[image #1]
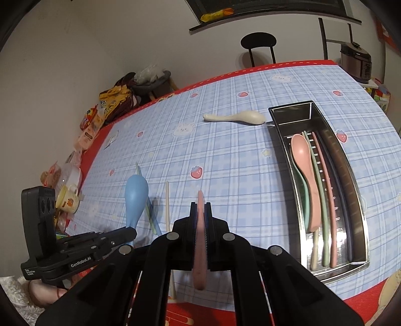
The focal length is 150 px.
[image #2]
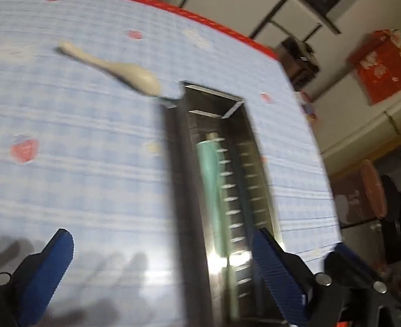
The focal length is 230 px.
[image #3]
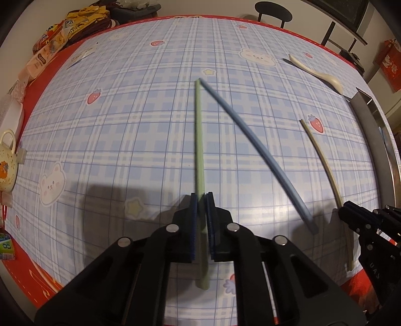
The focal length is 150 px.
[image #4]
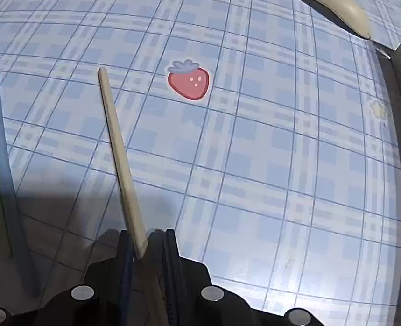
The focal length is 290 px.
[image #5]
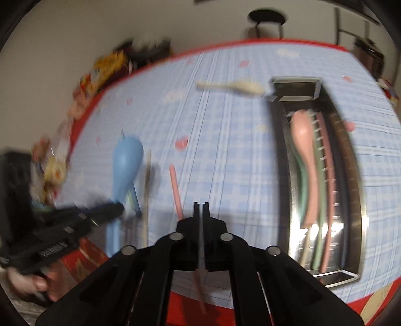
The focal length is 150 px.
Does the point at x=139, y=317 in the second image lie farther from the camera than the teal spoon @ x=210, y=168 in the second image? Nope
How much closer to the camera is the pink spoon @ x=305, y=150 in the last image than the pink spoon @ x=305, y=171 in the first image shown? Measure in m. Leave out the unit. 0.025
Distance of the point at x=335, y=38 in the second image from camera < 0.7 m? Nope
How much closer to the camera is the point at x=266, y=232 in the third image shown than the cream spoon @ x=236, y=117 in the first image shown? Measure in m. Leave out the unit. 0.196
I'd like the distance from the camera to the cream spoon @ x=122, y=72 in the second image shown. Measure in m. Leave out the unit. 0.252
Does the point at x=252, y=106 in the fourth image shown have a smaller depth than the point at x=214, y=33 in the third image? Yep
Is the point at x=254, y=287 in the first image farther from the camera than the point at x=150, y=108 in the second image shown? Nope
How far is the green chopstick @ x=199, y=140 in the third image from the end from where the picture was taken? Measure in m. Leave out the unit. 0.149
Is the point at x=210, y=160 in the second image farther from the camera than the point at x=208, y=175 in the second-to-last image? Yep
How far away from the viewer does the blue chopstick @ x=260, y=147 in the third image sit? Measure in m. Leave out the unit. 0.148
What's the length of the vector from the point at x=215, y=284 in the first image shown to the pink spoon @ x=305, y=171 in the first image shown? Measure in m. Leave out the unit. 0.202
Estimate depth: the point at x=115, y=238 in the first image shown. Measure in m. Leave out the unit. 0.161
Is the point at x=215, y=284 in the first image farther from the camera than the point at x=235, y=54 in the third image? Nope
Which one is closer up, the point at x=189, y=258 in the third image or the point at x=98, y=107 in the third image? point at x=189, y=258 in the third image
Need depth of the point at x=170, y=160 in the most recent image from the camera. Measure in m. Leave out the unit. 0.253
